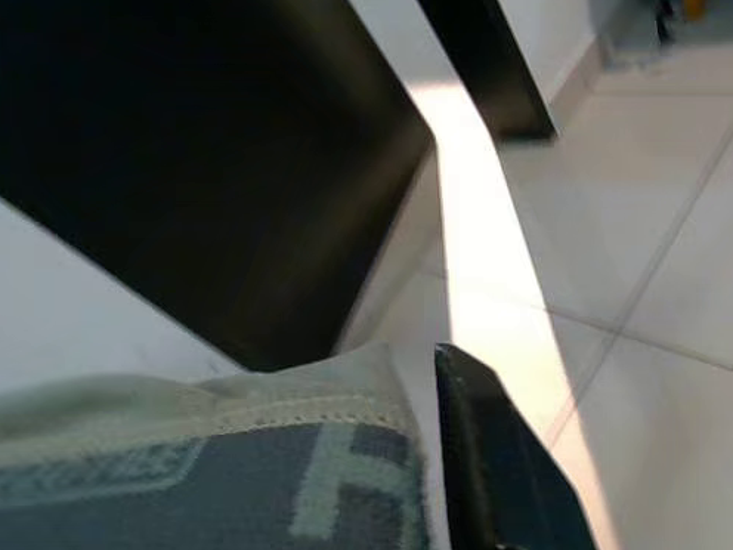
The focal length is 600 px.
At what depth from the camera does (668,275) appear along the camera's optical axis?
0.947 metres

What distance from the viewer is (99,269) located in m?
0.817

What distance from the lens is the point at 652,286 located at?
0.956 m

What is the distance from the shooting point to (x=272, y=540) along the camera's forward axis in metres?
0.085

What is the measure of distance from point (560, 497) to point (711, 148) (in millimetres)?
1123

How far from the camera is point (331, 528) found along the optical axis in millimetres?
85

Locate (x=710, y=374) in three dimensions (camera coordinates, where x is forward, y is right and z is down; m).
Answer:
(0.848, 0.488, 0.142)

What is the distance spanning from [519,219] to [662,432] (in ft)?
1.617

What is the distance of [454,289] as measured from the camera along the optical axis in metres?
1.192

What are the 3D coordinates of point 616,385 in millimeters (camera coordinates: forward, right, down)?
(908, 380, 167)

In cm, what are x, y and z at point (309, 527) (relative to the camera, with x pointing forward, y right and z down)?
(8.3, -0.8, 3.5)

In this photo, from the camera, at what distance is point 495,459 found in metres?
0.077

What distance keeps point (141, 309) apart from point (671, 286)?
2.625 feet

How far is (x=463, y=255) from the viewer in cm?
122.5

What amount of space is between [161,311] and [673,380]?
2.476ft

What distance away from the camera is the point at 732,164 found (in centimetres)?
97.9
